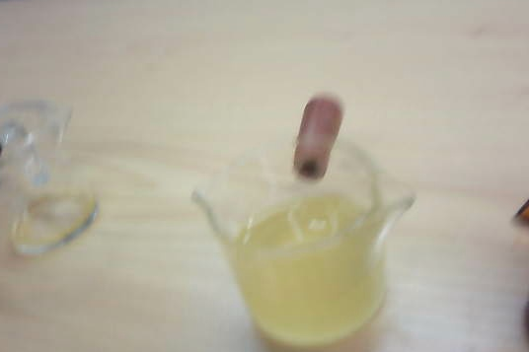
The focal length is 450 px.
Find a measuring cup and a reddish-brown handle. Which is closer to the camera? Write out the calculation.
Measuring cup: at (303, 274), depth ≈ 15.4 cm
Reddish-brown handle: at (323, 113), depth ≈ 20.1 cm
Comparison: 15.4 < 20.1
Closer: measuring cup
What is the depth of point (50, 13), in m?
0.581
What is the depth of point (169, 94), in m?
0.347
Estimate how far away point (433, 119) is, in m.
0.256
